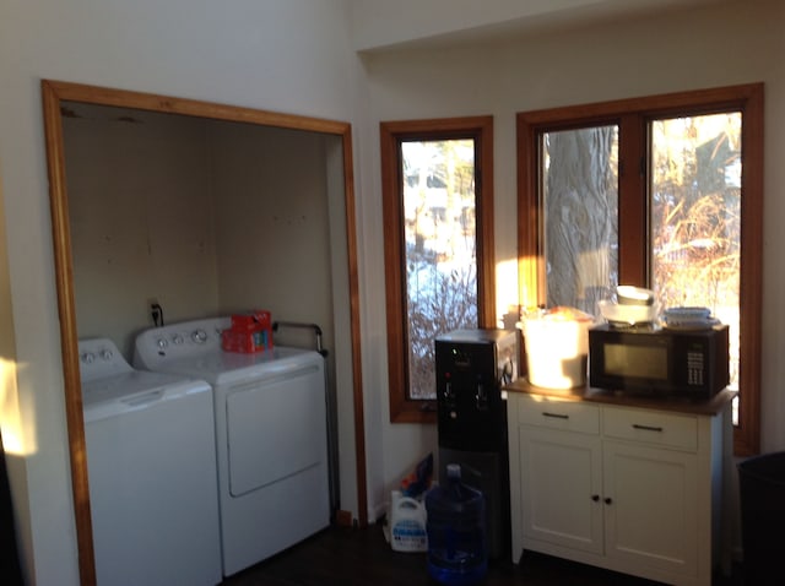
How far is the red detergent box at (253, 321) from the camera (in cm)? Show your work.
Edge pixels: (231, 322), (272, 318)
Real size ≈ 22.4 cm
Size in pixels = √((272 − 231)² + (322 − 318)²) = 41 px
Focal length ≈ 700 px
Depth = focal length × real size / size in pixels = 700 × 22.4 / 41 = 382.4 cm
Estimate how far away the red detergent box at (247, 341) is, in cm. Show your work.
Edge pixels: (221, 341), (272, 341)
Real size ≈ 28.2 cm
Size in pixels = 272 − 221 = 51 px
Depth = focal length × real size / size in pixels = 700 × 28.2 / 51 = 387.1 cm
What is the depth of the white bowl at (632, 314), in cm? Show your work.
Edge pixels: (599, 311), (658, 315)
Real size ≈ 25.0 cm
Size in pixels = √((658 − 599)² + (315 − 311)²) = 59 px
Depth = focal length × real size / size in pixels = 700 × 25.0 / 59 = 296.6 cm
